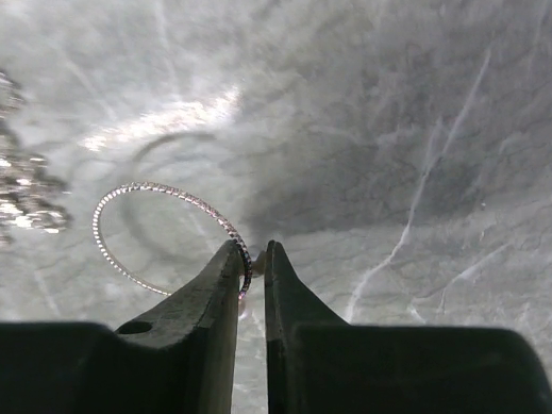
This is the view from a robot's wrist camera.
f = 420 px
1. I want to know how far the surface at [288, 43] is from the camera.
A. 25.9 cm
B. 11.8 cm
B
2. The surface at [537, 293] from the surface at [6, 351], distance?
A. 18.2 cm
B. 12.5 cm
A
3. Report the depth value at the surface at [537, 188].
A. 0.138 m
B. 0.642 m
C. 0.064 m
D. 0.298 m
A
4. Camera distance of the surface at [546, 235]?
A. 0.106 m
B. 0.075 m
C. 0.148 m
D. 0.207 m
C
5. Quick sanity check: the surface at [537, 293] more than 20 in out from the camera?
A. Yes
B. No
B
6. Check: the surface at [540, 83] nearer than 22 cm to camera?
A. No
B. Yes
B
